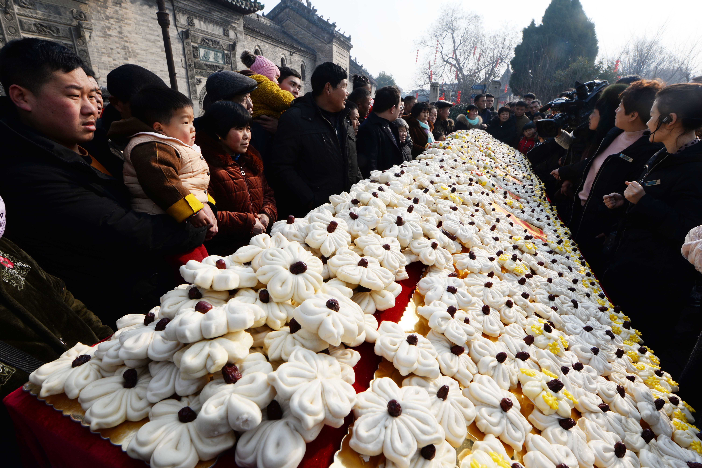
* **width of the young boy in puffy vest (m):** 0.28
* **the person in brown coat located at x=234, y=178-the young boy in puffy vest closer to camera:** young boy in puffy vest
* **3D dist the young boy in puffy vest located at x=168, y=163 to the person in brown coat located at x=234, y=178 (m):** 0.41
